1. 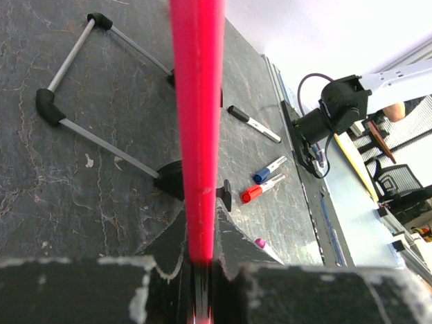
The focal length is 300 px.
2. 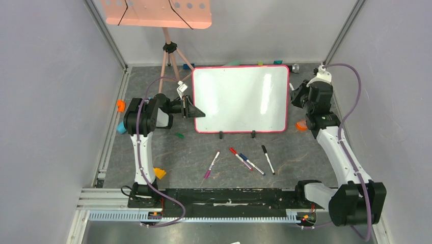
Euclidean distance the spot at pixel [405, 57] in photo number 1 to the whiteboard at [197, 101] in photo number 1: 103 cm.
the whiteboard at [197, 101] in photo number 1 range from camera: 5 cm.
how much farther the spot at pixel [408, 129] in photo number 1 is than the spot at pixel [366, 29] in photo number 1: 339 cm.
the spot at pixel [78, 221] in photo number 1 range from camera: 17 cm.
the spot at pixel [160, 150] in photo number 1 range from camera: 27 cm.
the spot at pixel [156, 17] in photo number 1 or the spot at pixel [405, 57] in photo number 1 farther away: The spot at pixel [405, 57] in photo number 1.
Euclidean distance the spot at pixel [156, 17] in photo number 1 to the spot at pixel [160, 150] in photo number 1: 23 cm.
